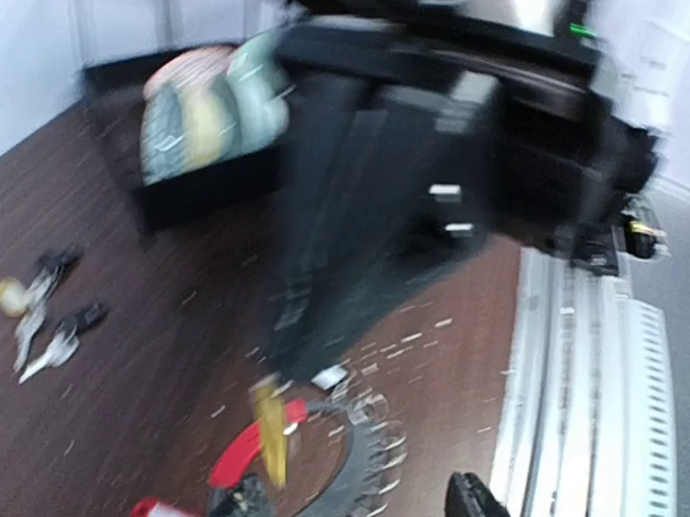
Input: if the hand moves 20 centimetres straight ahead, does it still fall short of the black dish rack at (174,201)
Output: Yes.
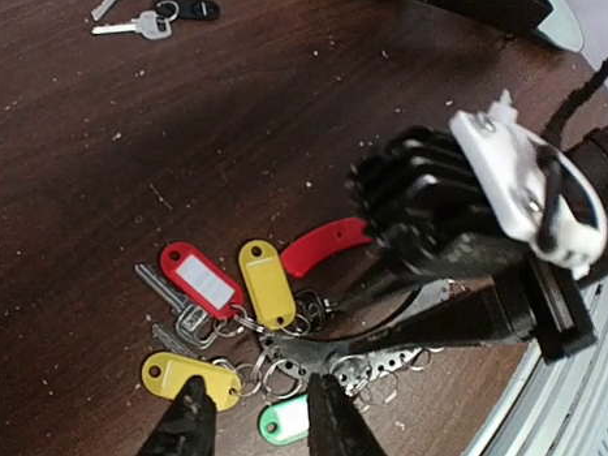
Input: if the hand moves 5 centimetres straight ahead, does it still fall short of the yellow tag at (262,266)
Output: Yes.
